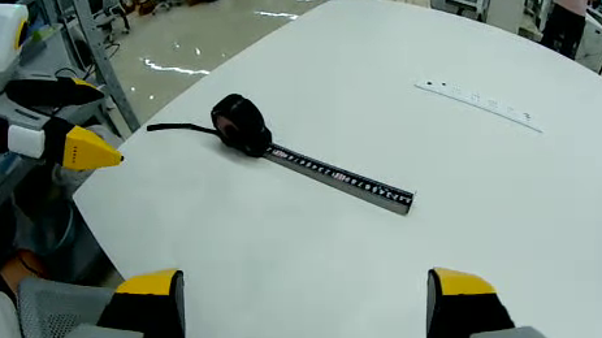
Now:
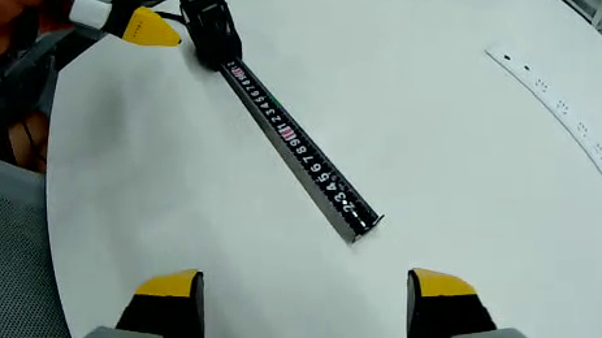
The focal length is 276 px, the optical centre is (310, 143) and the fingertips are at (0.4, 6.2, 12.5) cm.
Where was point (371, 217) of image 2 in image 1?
[410, 196]
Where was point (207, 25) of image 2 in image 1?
[243, 127]
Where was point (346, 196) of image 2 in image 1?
[392, 193]
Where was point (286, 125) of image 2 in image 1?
[335, 172]
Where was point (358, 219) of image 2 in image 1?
[405, 199]
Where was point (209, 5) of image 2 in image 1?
[246, 112]
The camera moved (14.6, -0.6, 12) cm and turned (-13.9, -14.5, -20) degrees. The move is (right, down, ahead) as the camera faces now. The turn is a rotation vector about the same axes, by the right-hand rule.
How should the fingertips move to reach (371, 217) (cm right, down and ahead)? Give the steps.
In image 1: (410, 196)
Lens distortion: small
Corrected for the turn = (410, 196) rotated by (13.9, 14.5, 20) degrees = (477, 178)
Parallax in x = 477 - 371 = 106 px
Pixels from centre = 477 - 310 = 167 px
Depth = (focal length × move right - pixels from centre × move ahead) / parallax = (276 × 14.6 - 167 × 12) / 106 = (4029.6 - 2004) / 106 = 2025.6 / 106 = 19.1 cm
Right of the camera ≈ 4.4 cm
Down from the camera ≈ 5.4 cm
From the fingertips = (right, down, depth) - fingertips = (4.4, 5.4, 19.1) - (0.4, 6.2, 12.5) = (4.0, -0.8, 6.6) cm
Between the fingers? no
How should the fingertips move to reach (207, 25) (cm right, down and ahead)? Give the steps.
In image 1: (243, 127)
Lens distortion: too large to triangulate
Depth by eye ≈ 25.4 cm
Right of the camera ≈ -10.7 cm
Down from the camera ≈ -12.3 cm
From the fingertips = (right, down, depth) - fingertips = (-10.7, -12.3, 25.4) - (0.4, 6.2, 12.5) = (-11.1, -18.5, 12.9) cm
Between the fingers? no
